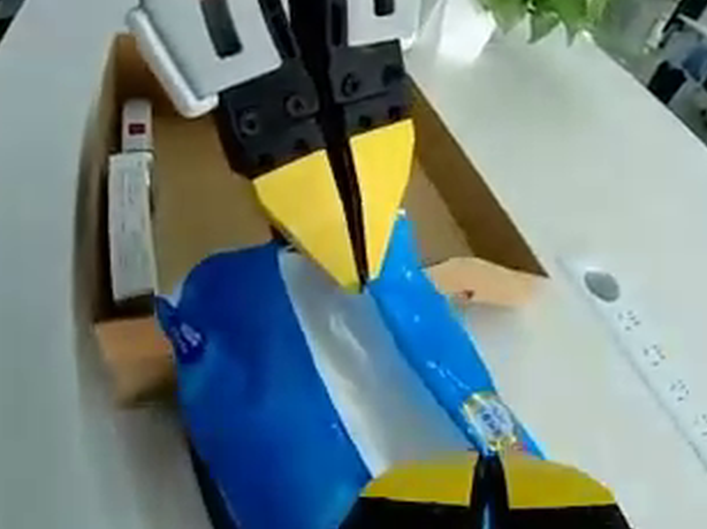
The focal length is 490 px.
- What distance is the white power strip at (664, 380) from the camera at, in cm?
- About 35.9 centimetres.
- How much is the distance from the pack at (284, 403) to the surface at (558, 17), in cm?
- About 60.3 centimetres.
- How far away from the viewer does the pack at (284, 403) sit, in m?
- About 0.132 metres.
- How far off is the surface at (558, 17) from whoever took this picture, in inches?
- About 20.9 inches.
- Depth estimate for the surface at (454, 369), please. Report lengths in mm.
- About 139 millimetres.
